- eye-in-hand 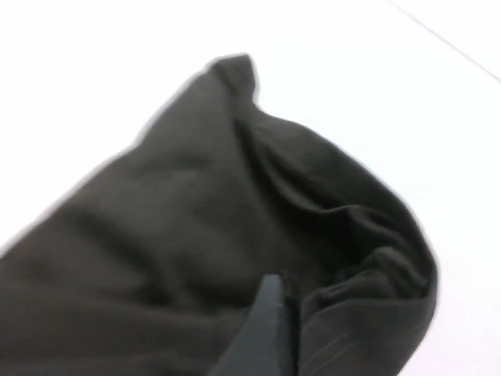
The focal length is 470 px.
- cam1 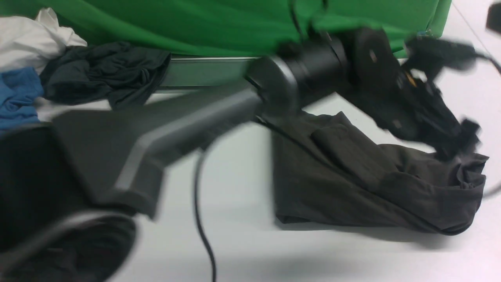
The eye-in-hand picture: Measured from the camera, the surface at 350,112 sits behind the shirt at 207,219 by 6.4 centimeters.
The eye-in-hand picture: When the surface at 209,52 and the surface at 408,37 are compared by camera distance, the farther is the surface at 408,37.
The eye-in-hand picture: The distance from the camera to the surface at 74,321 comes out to 22.5 centimeters.
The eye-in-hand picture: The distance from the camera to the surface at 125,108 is 27.7 centimeters.
